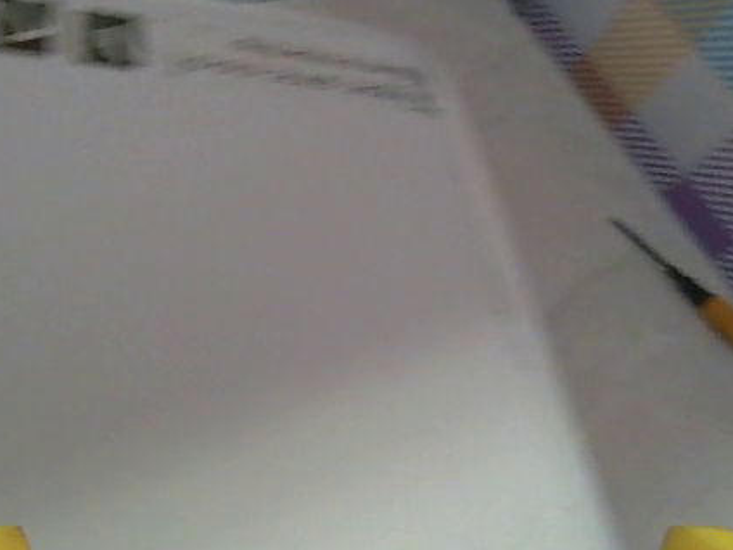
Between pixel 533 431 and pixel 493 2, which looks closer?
pixel 533 431

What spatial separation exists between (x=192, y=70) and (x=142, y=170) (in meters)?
0.049

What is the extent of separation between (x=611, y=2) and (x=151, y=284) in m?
0.680

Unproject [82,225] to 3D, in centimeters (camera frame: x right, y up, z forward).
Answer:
(-8.3, 1.4, 19.4)

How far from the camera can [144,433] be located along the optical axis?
17.1 cm

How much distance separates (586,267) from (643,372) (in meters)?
0.098

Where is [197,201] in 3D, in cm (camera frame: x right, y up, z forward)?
(-5.3, 2.3, 21.3)

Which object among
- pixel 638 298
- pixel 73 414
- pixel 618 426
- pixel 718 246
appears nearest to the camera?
pixel 73 414

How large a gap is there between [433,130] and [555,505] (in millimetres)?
148

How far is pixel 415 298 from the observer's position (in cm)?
22.7

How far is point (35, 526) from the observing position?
15.2 cm

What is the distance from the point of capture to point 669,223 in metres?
0.641

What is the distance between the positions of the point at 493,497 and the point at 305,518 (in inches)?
2.40

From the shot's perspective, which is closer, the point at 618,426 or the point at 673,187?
the point at 618,426

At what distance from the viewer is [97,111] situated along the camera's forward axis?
8.51 inches

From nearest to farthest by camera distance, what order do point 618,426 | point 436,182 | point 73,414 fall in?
point 73,414, point 436,182, point 618,426

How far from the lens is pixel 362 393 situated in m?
0.200

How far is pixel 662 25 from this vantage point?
68.7 centimetres

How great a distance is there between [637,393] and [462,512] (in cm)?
37.8

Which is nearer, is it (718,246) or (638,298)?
(638,298)

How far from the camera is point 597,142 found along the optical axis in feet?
2.188

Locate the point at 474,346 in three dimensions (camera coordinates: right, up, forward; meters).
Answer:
(0.036, -0.024, 0.228)

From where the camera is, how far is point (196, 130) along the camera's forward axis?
226 millimetres
